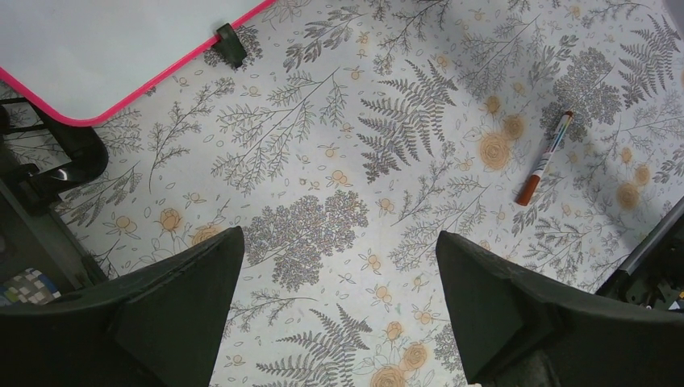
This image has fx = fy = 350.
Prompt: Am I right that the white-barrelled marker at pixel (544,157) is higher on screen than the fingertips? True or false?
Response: True.

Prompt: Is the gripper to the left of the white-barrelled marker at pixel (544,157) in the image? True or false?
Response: True.

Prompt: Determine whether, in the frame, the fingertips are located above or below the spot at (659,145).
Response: Below.

